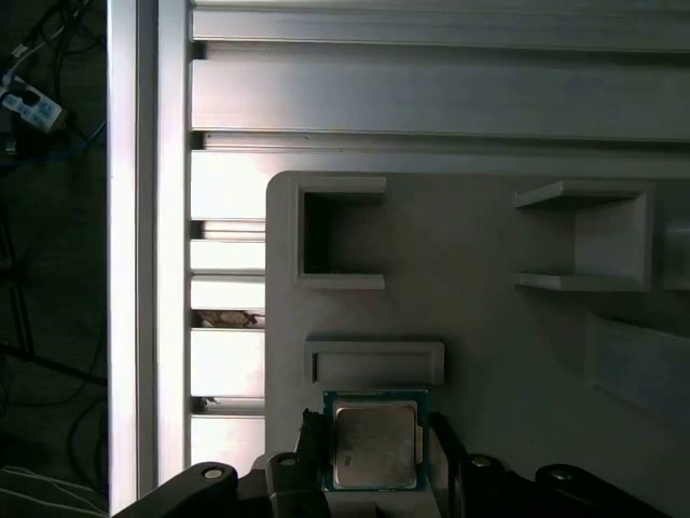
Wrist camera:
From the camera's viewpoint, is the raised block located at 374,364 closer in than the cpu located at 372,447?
no
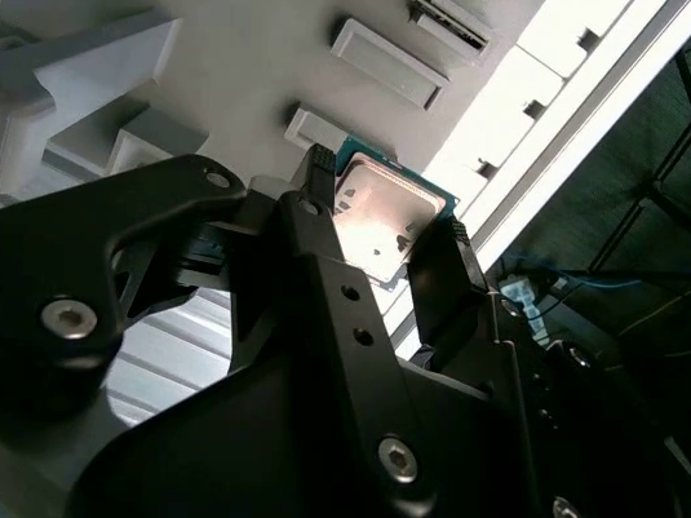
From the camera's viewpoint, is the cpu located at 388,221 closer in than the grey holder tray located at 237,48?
yes
